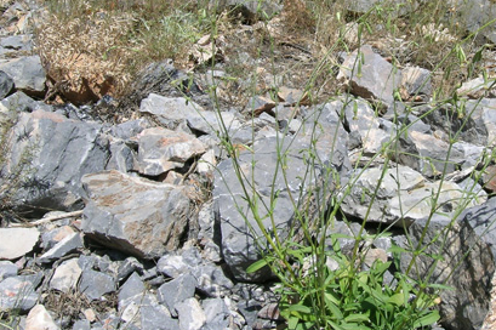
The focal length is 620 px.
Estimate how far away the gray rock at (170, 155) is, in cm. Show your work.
Edges: (137, 150), (205, 150)
Physical size ≈ 30.2 cm
Size in pixels = 205 - 137 = 68 px
Distance from the camera = focal length · physical size / size in pixels = 620 · 30.2 / 68 = 275.4 cm
